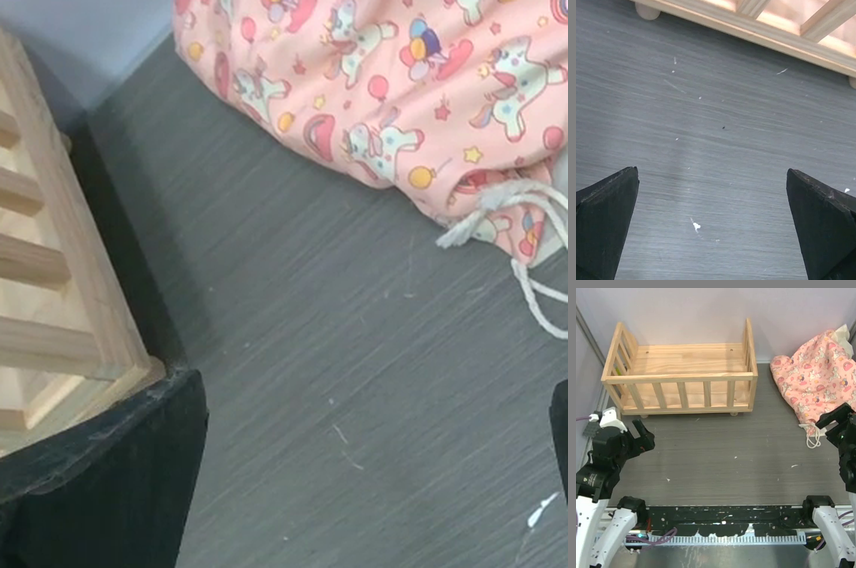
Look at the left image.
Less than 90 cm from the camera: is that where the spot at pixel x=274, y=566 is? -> Yes.
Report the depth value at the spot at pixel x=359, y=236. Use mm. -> It's about 489 mm away.
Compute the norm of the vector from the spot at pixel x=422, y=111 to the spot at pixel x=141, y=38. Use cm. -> It comes to 40.6 cm.
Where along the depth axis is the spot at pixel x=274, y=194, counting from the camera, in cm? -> About 54.5 cm.
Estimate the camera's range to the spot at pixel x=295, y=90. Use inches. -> The spot at pixel x=295, y=90 sits about 18.4 in away.
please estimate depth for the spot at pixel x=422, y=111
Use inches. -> Roughly 15.2 in from the viewpoint.
